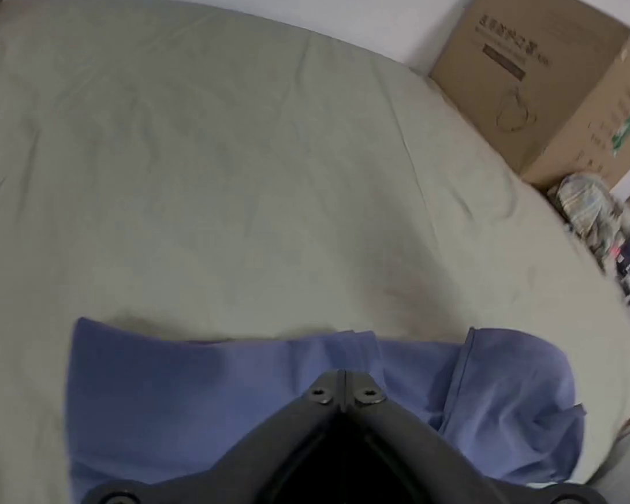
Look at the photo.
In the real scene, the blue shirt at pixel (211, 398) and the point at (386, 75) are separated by 35in, point to point.
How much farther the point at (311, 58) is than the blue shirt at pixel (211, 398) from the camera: 19in.
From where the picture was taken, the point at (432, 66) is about 41in away.
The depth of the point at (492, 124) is 31in.
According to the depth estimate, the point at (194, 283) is 10in from the camera.
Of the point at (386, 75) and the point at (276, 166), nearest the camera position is the point at (276, 166).
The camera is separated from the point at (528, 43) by 26in.
